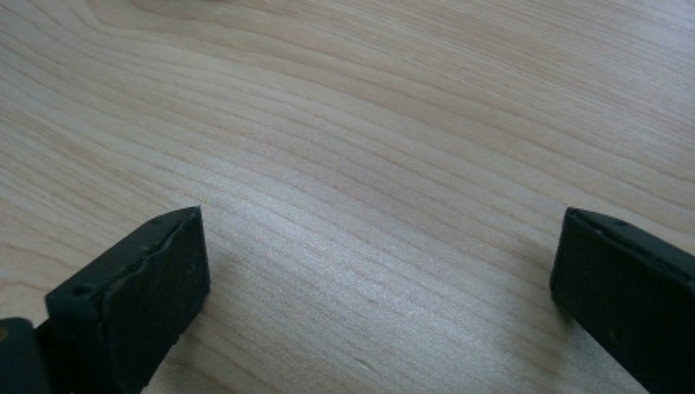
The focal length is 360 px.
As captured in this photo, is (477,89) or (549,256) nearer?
(549,256)

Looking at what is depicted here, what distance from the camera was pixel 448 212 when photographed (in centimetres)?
10.5

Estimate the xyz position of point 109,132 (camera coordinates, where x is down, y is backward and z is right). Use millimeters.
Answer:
(-22, -119, -80)

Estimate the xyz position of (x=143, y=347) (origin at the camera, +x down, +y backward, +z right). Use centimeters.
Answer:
(2.6, -6.1, -3.5)

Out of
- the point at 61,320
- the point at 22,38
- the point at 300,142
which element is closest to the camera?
the point at 61,320

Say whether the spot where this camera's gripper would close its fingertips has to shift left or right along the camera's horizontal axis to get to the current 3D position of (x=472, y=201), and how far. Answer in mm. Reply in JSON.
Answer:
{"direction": "right", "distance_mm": 29}

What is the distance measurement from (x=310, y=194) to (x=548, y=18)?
123mm

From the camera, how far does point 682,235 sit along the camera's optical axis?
0.10m

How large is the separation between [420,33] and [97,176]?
125mm

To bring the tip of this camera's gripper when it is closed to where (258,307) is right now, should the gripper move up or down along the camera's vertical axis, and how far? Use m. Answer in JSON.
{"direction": "down", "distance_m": 0.022}

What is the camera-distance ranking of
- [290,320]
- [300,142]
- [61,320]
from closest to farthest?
1. [61,320]
2. [290,320]
3. [300,142]

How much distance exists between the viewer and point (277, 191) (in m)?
0.11

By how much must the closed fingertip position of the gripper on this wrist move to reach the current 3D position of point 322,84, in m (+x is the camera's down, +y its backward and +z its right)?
(-0.047, -0.016, -0.018)

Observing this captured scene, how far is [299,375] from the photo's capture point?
86 millimetres

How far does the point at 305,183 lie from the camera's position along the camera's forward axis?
0.11m

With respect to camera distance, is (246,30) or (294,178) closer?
(294,178)

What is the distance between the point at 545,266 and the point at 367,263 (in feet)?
0.16

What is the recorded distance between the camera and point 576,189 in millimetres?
107

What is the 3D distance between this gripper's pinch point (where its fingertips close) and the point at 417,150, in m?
0.03

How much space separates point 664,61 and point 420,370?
5.65 inches

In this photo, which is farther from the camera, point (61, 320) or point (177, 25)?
point (177, 25)

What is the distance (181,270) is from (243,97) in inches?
2.87

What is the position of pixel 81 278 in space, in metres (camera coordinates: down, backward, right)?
(0.013, -0.055, -0.042)

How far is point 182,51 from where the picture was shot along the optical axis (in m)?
0.14

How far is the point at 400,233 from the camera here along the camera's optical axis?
0.10m

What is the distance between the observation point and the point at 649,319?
0.06 metres
